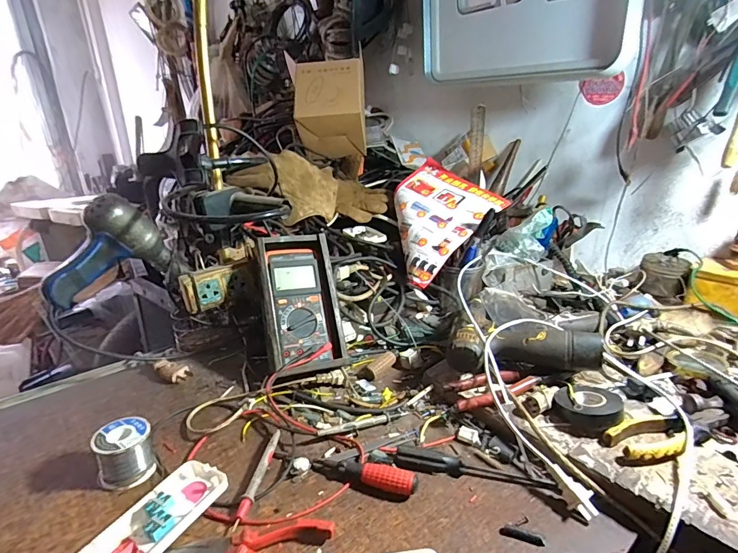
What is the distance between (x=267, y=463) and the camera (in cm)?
45.2

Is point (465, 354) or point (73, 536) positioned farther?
point (465, 354)

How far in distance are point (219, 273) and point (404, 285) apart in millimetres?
331

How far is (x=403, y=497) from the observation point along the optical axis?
0.426 m

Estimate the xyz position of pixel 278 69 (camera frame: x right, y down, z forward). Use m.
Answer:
(-0.301, -0.692, 1.410)

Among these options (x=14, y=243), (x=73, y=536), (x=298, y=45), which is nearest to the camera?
(x=73, y=536)

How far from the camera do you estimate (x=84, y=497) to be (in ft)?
1.386

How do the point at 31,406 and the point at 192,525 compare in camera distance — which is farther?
the point at 31,406

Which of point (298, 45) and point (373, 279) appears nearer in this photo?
point (373, 279)

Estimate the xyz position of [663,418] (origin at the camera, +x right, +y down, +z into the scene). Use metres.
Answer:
(0.345, 0.166, 0.480)

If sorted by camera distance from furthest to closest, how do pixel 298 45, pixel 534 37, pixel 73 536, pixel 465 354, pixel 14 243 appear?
pixel 14 243 → pixel 298 45 → pixel 534 37 → pixel 465 354 → pixel 73 536

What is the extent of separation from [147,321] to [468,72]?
1050 millimetres

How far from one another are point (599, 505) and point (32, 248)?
2672 mm

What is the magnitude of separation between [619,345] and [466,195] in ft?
1.296

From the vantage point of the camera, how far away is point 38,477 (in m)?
0.444

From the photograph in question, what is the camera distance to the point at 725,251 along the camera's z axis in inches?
30.80

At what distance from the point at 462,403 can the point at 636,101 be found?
667 millimetres

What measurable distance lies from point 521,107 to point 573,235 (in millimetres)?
317

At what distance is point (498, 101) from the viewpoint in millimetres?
999

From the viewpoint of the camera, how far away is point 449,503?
0.423 meters

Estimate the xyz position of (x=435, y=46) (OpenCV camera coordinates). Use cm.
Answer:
(16.6, -56.7, 103.0)

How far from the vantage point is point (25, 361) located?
156.3cm

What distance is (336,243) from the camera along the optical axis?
80.0 centimetres
